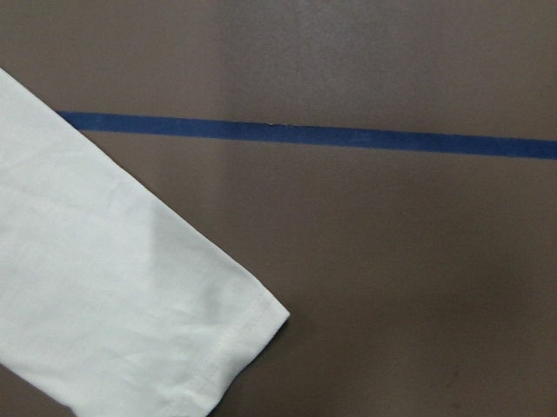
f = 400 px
How far back from the lens is the spot at (276,118)? Report lengths in mm. Format: JSON
=> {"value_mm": 219}
depth from camera for the spot at (19,385)
Report lengths in mm. Format: JSON
=> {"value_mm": 219}
What is the Euclidean distance between the spot at (62,381) and the spot at (371,380)? Report lengths in mm. Format: JSON
=> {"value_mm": 164}
How much distance separates the camera from the spot at (62,381)? Report lengths in mm. Format: JSON
=> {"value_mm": 214}
Please give distance of the spot at (537,250) from the spot at (393,64). Report lengths in mm. Format: JSON
=> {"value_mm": 124}
At what distance from the camera does the spot at (393,64) appear? Report lengths in mm. Format: JSON
=> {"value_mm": 217}
Can you measure the spot at (218,339) to the spot at (276,118)? Report lengths in mm. Format: JSON
=> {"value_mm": 123}
